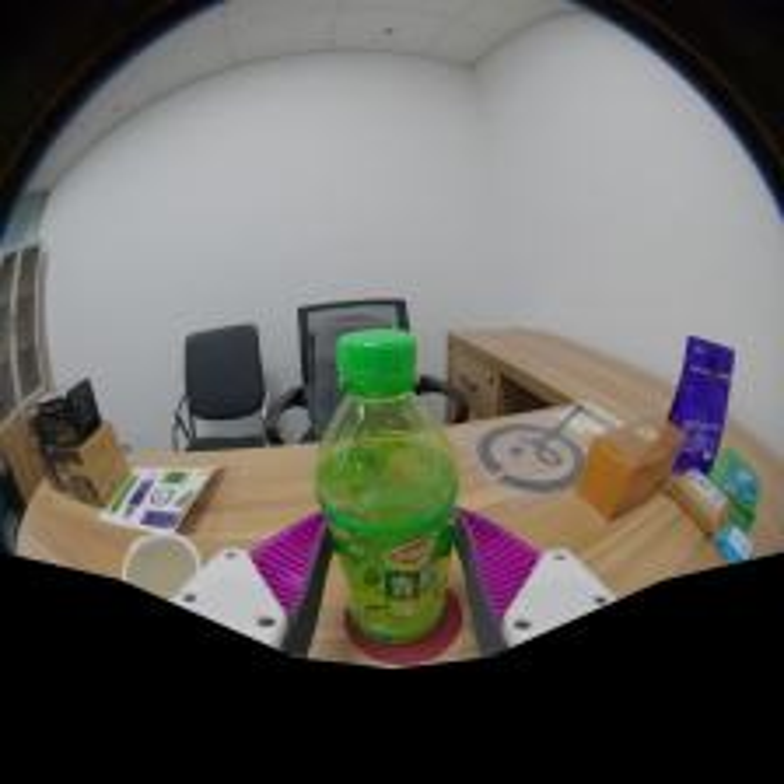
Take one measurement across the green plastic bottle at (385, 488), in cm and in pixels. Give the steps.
Physical size: about 5.5 cm
Edge pixels: (316, 488), (456, 488)
Size in pixels = 456 - 316 = 140 px
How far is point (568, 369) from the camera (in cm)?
72.3
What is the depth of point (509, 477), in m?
0.342
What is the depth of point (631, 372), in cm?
68.9
